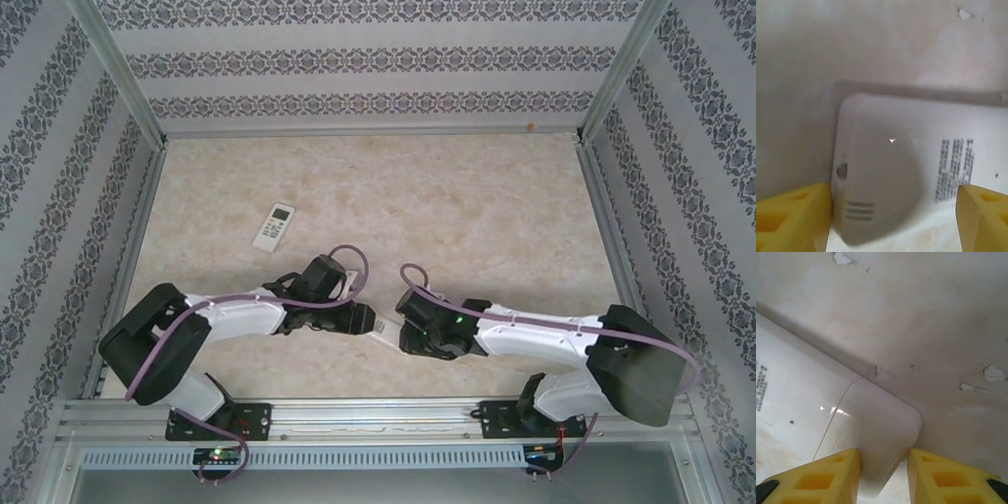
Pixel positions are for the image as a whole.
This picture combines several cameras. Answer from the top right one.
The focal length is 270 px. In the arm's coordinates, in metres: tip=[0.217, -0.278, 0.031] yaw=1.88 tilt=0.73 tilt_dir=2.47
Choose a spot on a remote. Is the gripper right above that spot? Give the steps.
Remote: at (910, 159)
Spot straight below the gripper: (895, 196)
Offset right in the image ≈ 0.006 m
Offset up in the image ≈ 0.013 m
Image right, in the arm's axes = (cos(yaw), sin(yaw)) = (cos(1.88), sin(1.88)) = (-0.304, 0.953)
Image up, in the arm's axes = (-sin(yaw), cos(yaw)) = (-0.953, -0.304)
Move = offset right × image right + offset up × image up = 0.006 × (-0.304, 0.953) + 0.013 × (-0.953, -0.304) = (-0.014, 0.002) m
Goal = tip + move = (0.217, -0.278) + (-0.014, 0.002) = (0.203, -0.276) m
Length of the move = √((-0.014)² + 0.002²) = 0.014 m
Lined up (within 0.02 m)? 0.014 < 0.02, so yes
